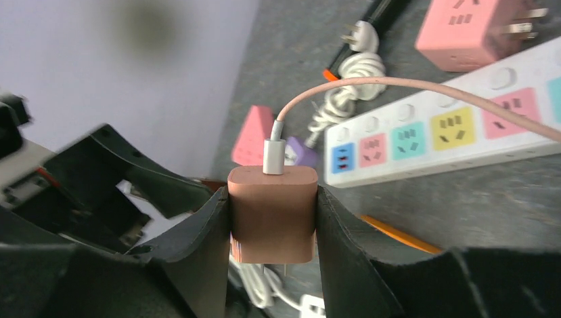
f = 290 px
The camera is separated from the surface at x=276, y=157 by 5.4 inches.
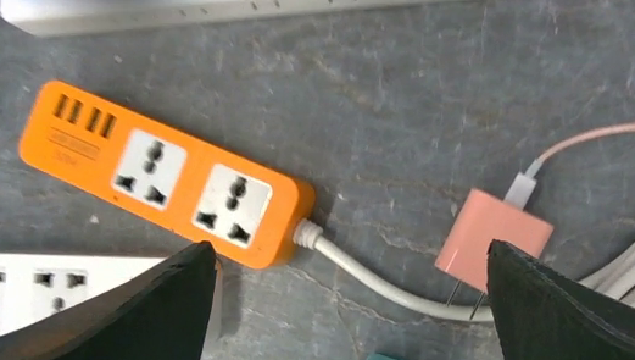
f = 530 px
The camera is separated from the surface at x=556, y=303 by 3.7 inches.
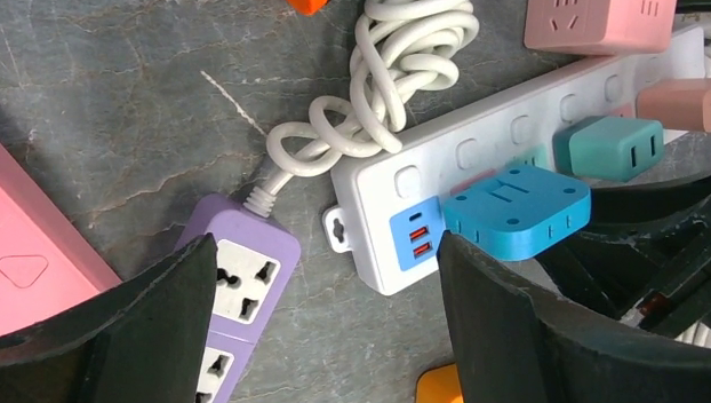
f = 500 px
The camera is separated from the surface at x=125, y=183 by 8.8 inches.
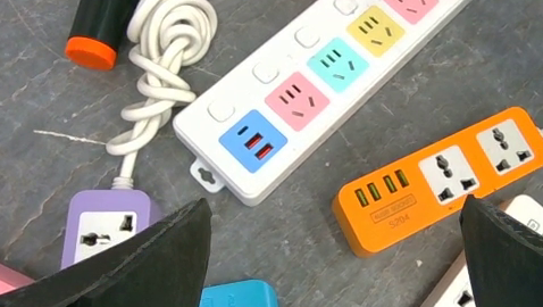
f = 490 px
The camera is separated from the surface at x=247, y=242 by 13.6 inches.
